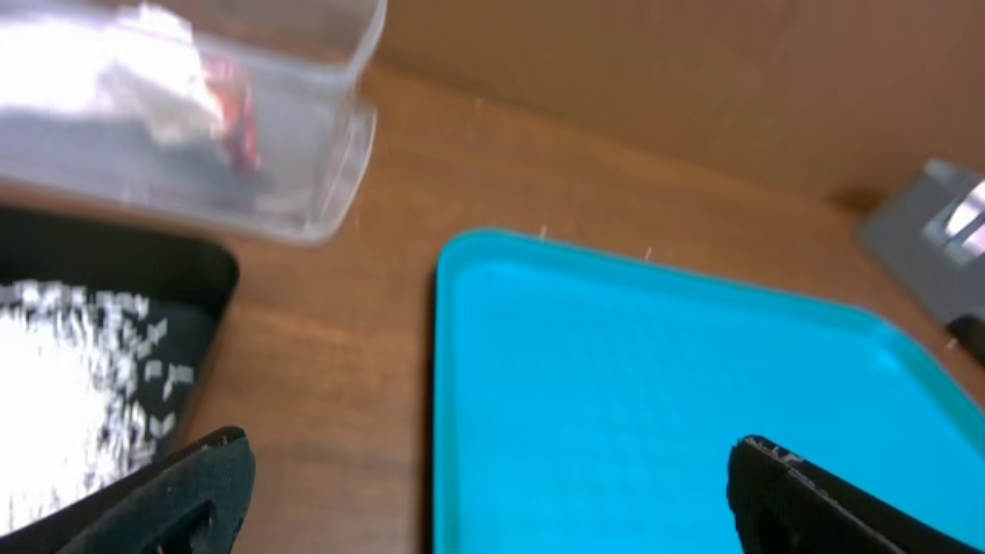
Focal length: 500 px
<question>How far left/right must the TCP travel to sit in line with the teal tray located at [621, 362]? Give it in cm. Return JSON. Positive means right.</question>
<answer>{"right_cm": 7.8}</answer>
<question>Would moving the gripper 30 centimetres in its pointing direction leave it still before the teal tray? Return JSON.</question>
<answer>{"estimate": false}</answer>
